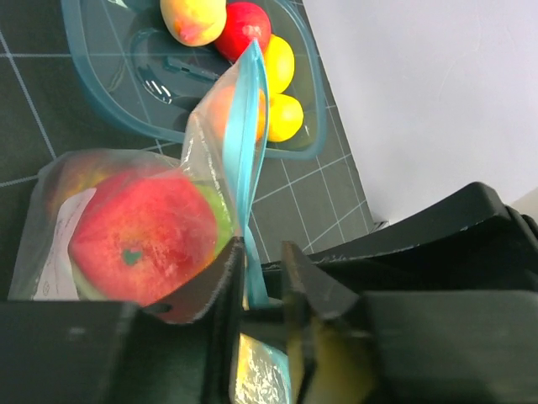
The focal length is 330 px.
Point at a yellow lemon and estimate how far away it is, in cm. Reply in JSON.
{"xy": [279, 58], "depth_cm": 48.1}
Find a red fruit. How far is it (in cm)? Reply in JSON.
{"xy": [247, 21], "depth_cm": 42.6}
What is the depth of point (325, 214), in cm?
61.6
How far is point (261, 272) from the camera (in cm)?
15.8
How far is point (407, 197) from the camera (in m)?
0.745
